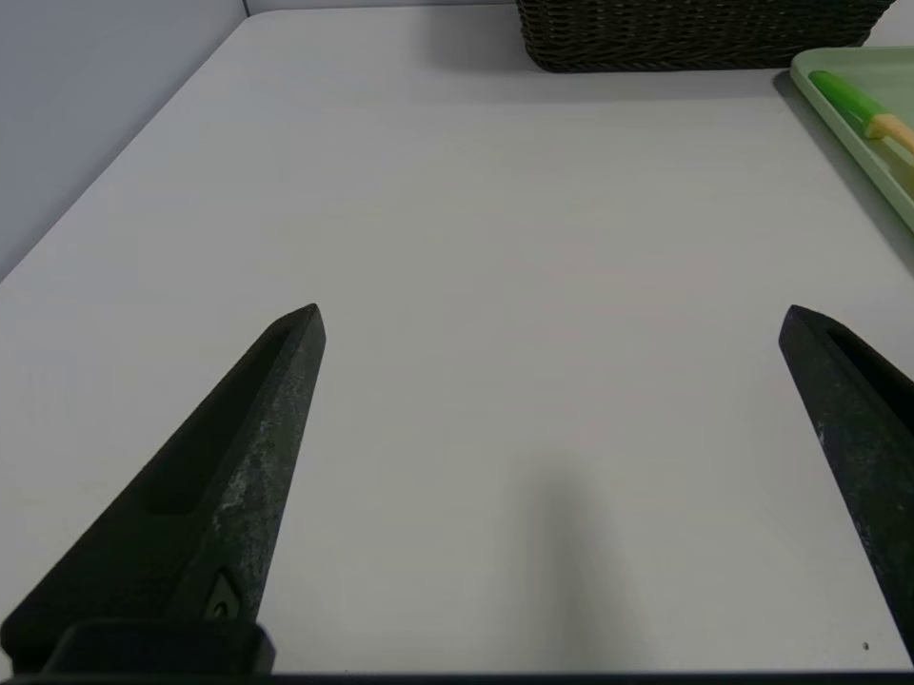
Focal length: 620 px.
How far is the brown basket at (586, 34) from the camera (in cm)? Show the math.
Real size ≈ 23.1 cm
Opposite edges: (524, 35), (866, 35)
Size in pixels = 866 - 524 = 342 px
Distance from the camera = focal length · real size / size in pixels = 620 · 23.1 / 342 = 41.9 cm
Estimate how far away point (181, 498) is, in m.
0.075
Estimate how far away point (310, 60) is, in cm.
47.4
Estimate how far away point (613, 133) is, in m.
0.374
